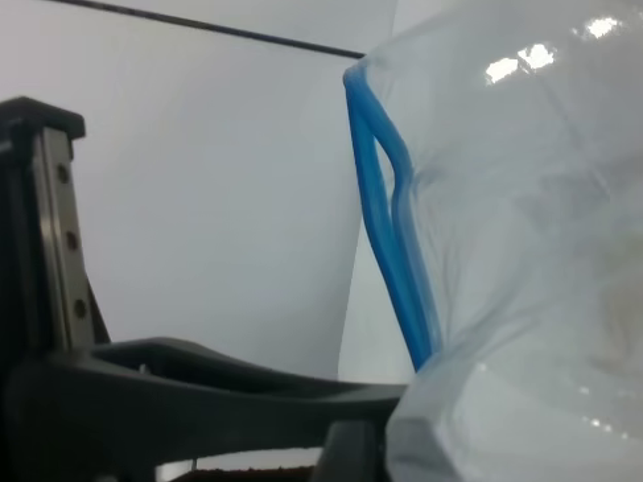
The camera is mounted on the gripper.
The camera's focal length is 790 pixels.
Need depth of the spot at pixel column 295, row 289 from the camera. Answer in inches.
34.3 inches.
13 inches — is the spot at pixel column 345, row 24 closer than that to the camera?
No.
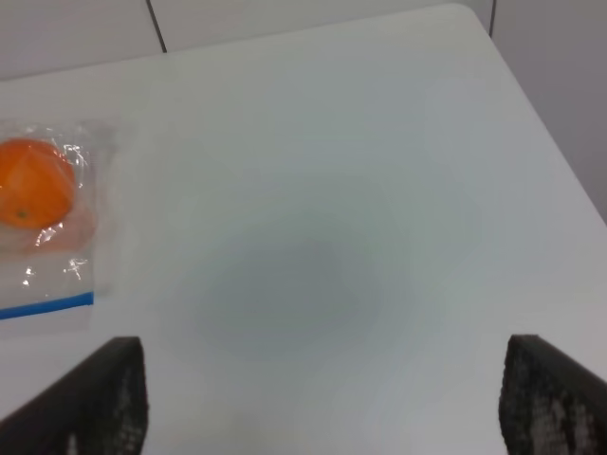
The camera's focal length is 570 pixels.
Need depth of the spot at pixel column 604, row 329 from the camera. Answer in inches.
14.4 inches.
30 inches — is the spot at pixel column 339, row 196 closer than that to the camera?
Yes.
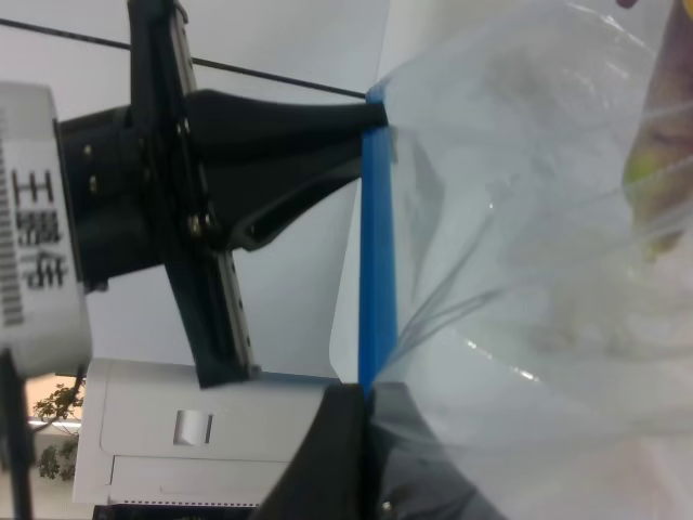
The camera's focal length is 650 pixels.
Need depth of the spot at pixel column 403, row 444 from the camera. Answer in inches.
3.7 inches.
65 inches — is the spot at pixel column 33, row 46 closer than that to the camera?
Yes.
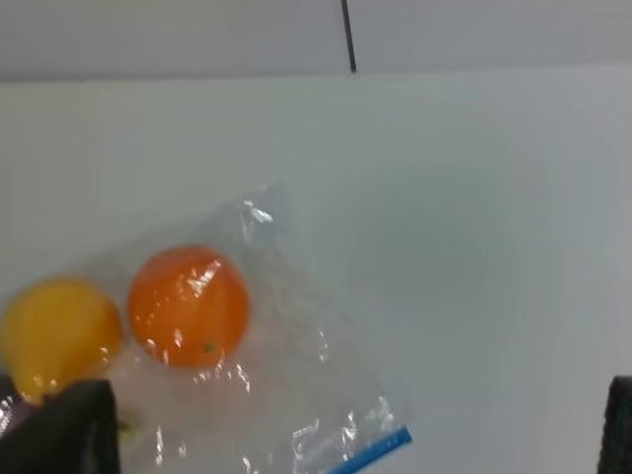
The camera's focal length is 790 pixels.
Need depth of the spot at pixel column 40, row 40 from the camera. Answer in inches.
26.2 inches.
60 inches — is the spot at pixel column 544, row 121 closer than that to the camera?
Yes.
